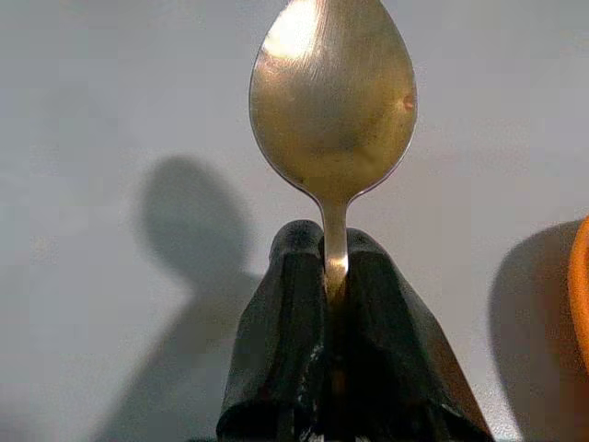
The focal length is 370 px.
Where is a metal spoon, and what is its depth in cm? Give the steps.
Location: (332, 93)
Opposite edges: (260, 149), (406, 149)
Span in pixels = 406 - 260 = 146 px
Real span: about 3.9 cm
Distance = focal length * real span / span in pixels = 370 * 3.9 / 146 = 9.9 cm
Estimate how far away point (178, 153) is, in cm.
14.8
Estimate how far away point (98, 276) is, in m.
0.116
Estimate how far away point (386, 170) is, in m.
0.099
